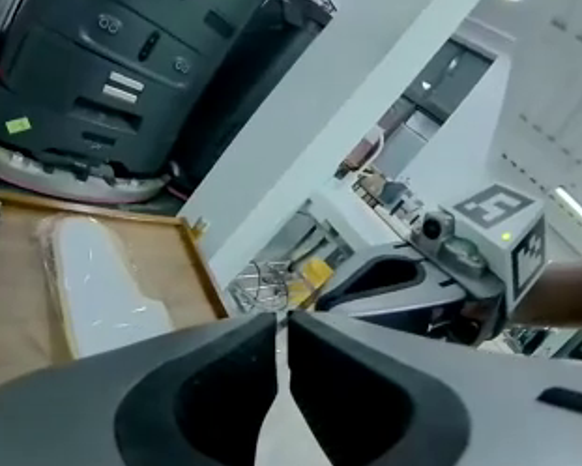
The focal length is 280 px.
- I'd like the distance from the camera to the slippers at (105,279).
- Roughly 11.1 in
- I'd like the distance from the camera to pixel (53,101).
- Roughly 20.3 in
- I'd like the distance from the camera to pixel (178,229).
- Roughly 18.5 in
